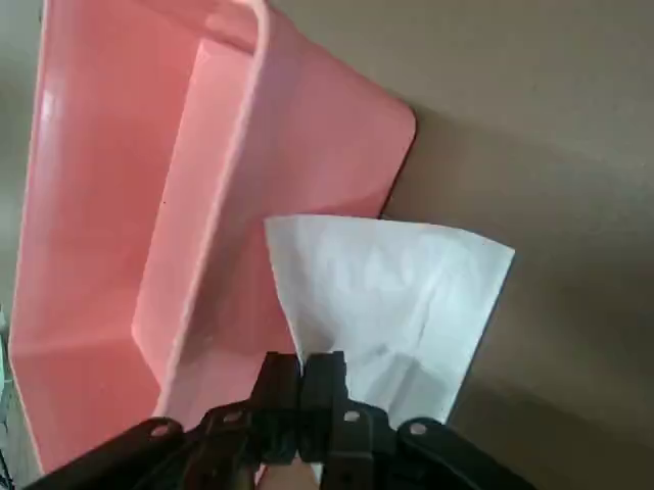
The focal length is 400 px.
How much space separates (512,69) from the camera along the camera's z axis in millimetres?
163

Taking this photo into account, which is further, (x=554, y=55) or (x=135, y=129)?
(x=135, y=129)

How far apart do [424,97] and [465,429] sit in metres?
0.16

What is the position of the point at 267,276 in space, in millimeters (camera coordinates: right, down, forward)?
(-26, 11, 161)

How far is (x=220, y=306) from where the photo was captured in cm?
14.8

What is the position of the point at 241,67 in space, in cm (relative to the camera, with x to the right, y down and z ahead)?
(-6.3, -12.9, 28.0)

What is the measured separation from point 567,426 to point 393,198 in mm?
122

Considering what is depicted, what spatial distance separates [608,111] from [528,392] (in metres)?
0.11

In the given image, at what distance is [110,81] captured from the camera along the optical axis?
288 mm

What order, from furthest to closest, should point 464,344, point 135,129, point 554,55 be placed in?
point 135,129 > point 464,344 > point 554,55

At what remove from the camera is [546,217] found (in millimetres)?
156

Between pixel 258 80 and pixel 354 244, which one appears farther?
pixel 354 244

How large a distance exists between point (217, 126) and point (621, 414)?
293 millimetres

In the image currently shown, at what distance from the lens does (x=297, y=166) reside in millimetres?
141

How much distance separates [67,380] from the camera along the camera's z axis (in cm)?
33.9

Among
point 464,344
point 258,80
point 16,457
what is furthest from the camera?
point 16,457

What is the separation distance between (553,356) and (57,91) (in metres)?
0.34

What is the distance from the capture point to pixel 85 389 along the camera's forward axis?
33.8 cm

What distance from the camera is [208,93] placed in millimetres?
308

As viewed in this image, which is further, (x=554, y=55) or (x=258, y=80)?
(x=554, y=55)

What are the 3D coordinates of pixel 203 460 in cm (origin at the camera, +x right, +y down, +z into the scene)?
(-2.8, 4.6, 8.6)

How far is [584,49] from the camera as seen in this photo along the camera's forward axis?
0.480 feet

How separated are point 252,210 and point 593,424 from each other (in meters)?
0.15
